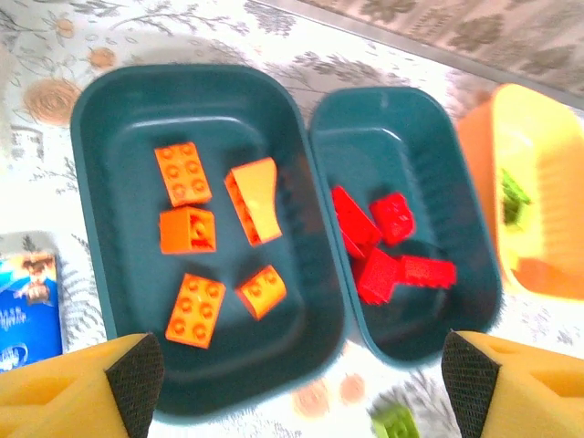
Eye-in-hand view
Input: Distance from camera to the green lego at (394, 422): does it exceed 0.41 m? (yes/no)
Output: No.
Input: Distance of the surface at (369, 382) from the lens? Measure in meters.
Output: 0.335 m.
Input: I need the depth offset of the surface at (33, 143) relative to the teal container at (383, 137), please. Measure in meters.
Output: -0.126 m.
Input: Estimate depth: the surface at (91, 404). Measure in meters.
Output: 0.064 m.
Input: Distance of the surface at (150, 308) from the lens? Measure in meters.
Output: 0.274 m.
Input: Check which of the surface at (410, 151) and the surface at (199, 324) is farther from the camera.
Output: The surface at (410, 151).
